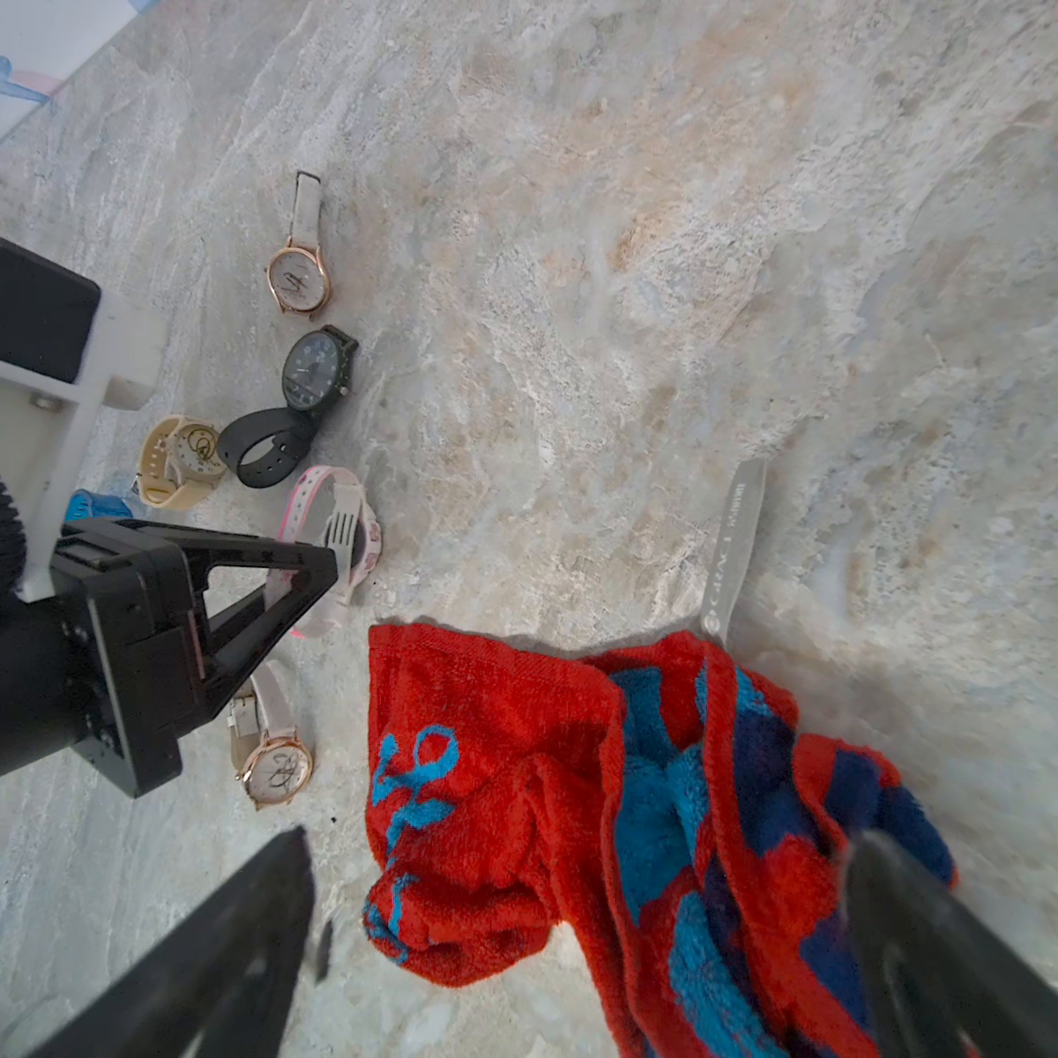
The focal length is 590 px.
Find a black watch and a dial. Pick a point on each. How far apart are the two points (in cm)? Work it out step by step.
Black watch: at (321, 358), depth: about 30.0 cm
Dial: at (297, 273), depth: about 30.4 cm
Gap in the image plane: about 4.4 cm
Depth gap = 30.4 - 30.0 = 0.4 cm
Total distance = sqrt(gap in the image plane^2 + depth gap^2) = sqrt(4.4^2 + 0.4^2) = 4.4 cm
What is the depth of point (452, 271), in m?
0.276
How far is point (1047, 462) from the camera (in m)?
0.166
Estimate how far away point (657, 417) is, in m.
0.223
